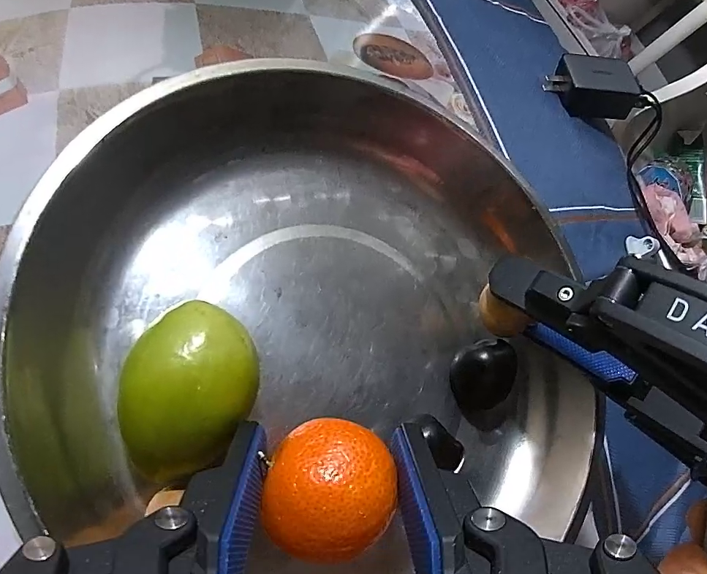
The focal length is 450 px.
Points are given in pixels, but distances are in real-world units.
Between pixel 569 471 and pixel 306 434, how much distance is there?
0.431 feet

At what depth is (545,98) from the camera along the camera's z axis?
1.038ft

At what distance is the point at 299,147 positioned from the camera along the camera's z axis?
0.183 metres

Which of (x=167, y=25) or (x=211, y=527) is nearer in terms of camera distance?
(x=211, y=527)

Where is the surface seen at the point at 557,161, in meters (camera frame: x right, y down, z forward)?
(0.145, -0.090, 0.287)

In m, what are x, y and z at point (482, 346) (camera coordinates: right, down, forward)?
(0.052, 0.024, 0.176)

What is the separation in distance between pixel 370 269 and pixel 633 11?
775 mm

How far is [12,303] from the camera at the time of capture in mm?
96

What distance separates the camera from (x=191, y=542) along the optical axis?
66 millimetres

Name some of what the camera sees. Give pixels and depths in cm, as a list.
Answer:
- dark cherry (482, 375): 17.0 cm
- steel bowl (82, 182): 11.8 cm

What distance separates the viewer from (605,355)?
0.504ft

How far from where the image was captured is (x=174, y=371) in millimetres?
108

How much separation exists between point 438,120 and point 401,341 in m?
0.099

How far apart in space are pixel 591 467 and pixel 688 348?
0.113 m

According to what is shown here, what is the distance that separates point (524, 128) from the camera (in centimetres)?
28.1

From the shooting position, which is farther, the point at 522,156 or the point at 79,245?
the point at 522,156

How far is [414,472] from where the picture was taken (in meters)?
0.092

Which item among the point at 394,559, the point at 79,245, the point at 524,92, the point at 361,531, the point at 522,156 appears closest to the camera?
the point at 361,531
